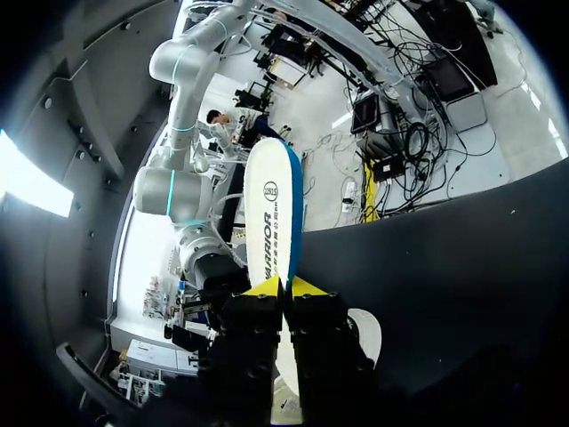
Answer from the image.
* **the surface at (196, 310) depth from viewpoint:** 0.19 meters
* **the surface at (329, 204) range from camera:** 1.51 meters
* **deeper object, the surface at (317, 164) vs the surface at (198, 166):** The surface at (317, 164)
* **depth reading for the surface at (232, 279):** 0.24 meters
* **the surface at (270, 130) distance from lens:** 2.70 meters
* **depth at the surface at (346, 228):** 0.28 meters
